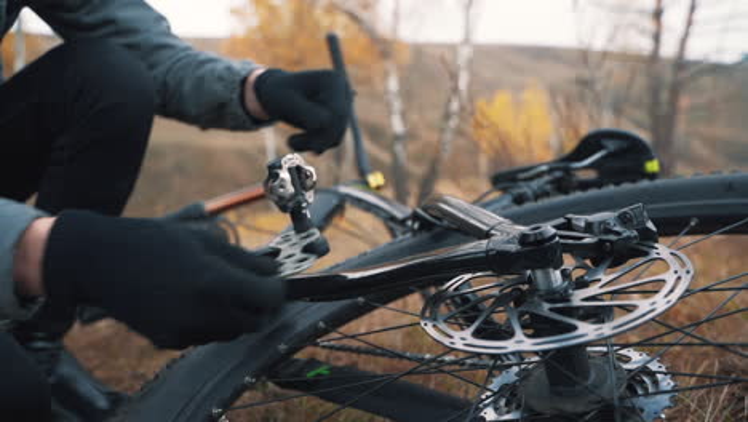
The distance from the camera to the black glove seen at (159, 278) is 56 centimetres.
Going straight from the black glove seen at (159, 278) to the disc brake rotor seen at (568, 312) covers 25 centimetres.
